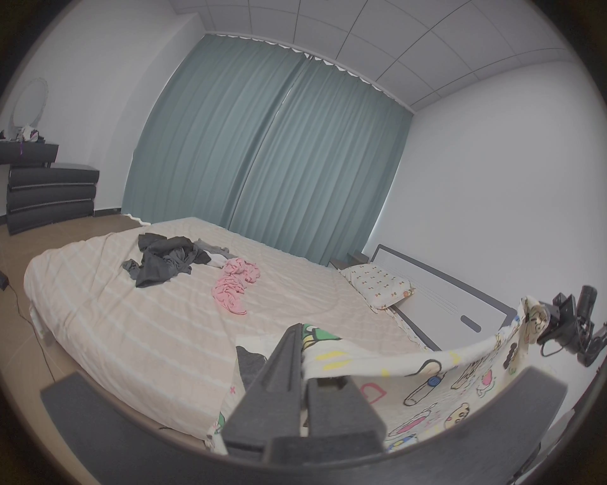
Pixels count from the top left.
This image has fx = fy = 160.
Query: Out of point (288, 217) and point (173, 341), which is closer in?
A. point (288, 217)
B. point (173, 341)
Result: B. point (173, 341)
Query: Out of point (404, 216) and point (381, 141), which is closer in?
A. point (381, 141)
B. point (404, 216)
Result: B. point (404, 216)
Query: Out of point (218, 101) and point (307, 313), which is closer in?
A. point (218, 101)
B. point (307, 313)
Result: B. point (307, 313)
